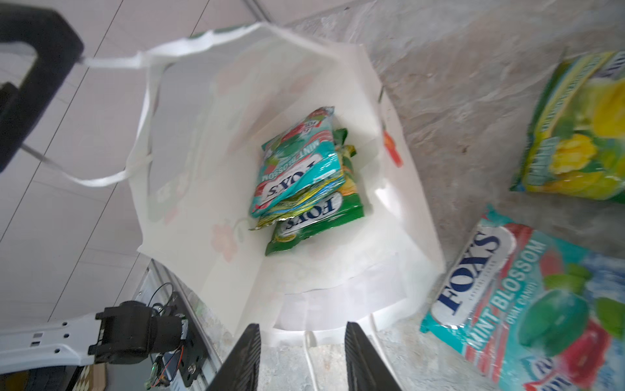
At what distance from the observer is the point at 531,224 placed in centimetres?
20.6

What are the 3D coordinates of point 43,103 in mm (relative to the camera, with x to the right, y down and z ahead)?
(-126, -50, 108)

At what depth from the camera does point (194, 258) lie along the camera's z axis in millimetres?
193

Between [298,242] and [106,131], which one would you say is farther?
[106,131]

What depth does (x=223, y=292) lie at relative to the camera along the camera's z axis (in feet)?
0.682

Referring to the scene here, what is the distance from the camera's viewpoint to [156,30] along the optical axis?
0.529 meters

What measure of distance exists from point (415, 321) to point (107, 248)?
75.2cm

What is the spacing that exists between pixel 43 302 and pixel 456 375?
0.874 meters

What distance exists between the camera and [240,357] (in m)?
0.074

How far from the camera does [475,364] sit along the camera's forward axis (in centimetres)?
18.0

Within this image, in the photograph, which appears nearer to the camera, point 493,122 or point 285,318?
point 285,318

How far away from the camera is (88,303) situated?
2.021 feet

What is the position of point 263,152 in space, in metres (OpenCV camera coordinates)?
(-0.062, -0.088, 0.355)

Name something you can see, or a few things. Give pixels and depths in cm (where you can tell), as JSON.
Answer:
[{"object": "green-yellow packet", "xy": [575, 135]}, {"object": "teal packet", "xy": [527, 301], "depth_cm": 16.9}, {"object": "teal snack", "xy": [297, 165], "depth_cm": 27.3}]

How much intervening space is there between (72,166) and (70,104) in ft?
0.418

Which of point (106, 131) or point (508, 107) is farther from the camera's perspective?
point (106, 131)

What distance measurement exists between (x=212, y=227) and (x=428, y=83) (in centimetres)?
33.9

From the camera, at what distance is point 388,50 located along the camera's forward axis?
0.373m
